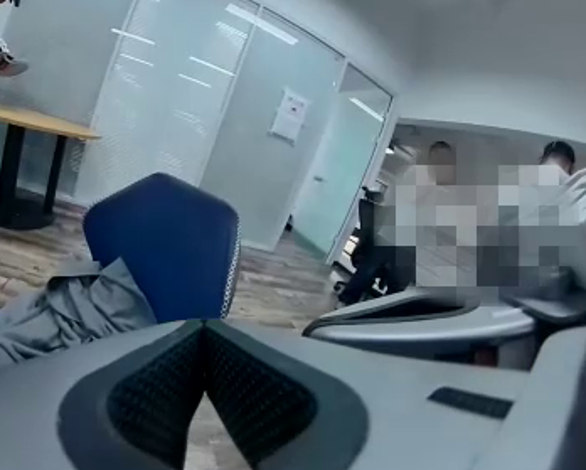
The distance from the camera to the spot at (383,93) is 307 centimeters.
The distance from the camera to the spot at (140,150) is 183 centimeters.
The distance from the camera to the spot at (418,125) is 315 centimeters.
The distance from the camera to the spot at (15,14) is 74 centimeters.
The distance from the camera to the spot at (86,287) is 48 centimeters.
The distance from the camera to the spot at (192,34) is 166 centimeters.
